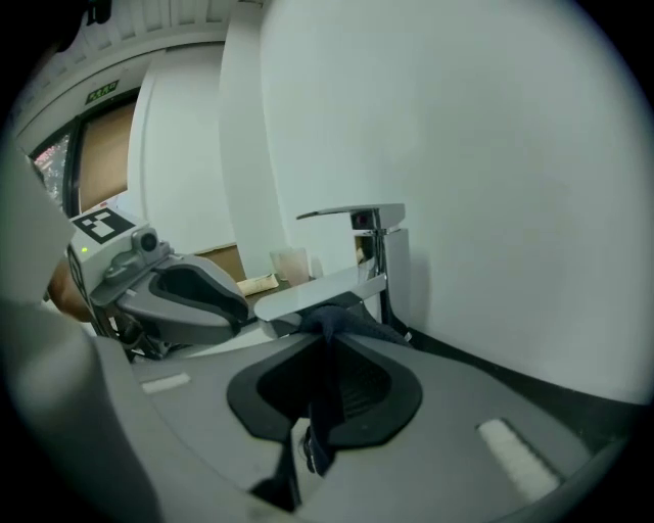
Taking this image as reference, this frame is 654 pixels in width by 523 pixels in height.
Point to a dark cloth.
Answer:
(336,320)

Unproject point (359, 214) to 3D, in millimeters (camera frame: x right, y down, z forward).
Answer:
(28, -38, 134)

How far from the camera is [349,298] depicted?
11.5 cm

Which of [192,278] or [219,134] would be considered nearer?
[192,278]

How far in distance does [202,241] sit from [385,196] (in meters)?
0.931

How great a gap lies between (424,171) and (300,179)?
0.325 m

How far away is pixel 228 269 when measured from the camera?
0.741m

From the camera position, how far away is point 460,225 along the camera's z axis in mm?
133

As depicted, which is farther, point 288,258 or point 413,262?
point 288,258

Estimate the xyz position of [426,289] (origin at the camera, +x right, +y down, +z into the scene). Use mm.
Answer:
(133, 45, 185)

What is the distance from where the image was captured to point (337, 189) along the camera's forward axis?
28.4cm

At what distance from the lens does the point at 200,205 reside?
2.256 feet

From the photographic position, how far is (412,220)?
0.593ft

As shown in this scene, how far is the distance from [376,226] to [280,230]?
1.765ft

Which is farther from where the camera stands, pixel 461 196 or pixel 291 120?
pixel 291 120

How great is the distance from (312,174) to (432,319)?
37.3 cm

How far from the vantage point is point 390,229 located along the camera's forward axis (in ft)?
0.423

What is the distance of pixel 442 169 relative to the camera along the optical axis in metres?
0.130
